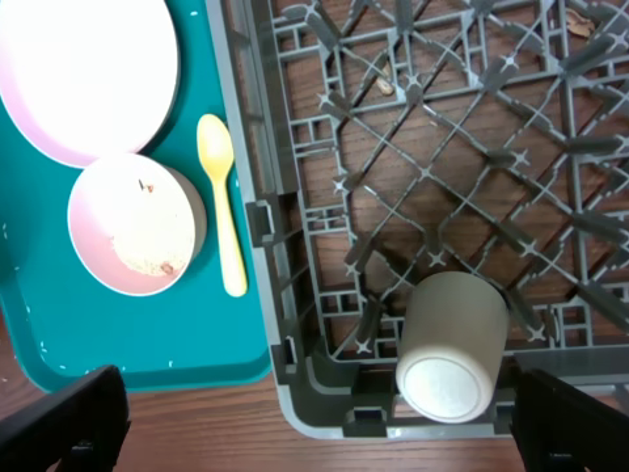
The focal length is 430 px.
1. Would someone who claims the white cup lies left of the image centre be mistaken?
Yes.
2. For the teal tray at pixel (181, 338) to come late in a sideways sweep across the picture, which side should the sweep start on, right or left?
Right.
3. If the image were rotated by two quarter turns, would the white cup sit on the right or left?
Left.
